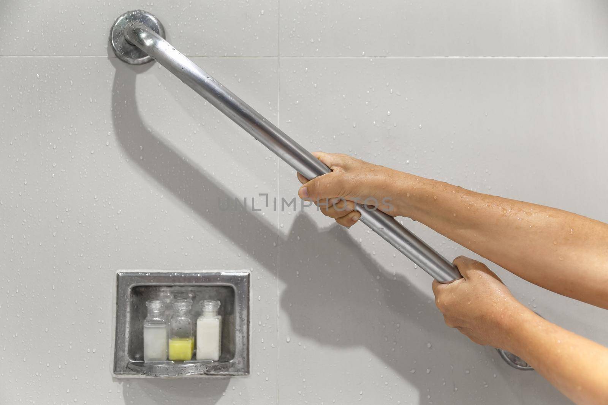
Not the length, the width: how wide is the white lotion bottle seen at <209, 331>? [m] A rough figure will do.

0.04 m.

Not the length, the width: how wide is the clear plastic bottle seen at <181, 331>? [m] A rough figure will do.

0.03 m.

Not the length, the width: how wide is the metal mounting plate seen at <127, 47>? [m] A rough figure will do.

0.08 m.

